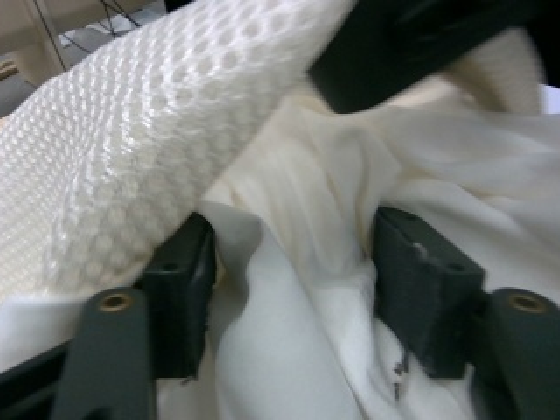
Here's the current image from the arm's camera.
The distance from the camera to the point at (56, 300) is 74 mm.
Judging by eye, the point at (175, 326) is 73 mm from the camera.
The z-distance from the camera to the point at (114, 347) is 58 mm.
